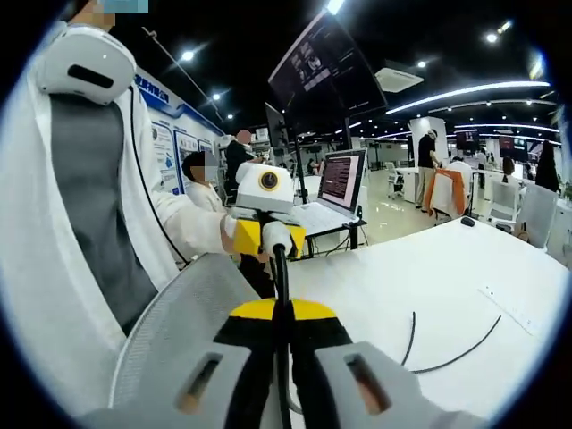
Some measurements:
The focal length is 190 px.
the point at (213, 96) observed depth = 292.4 centimetres
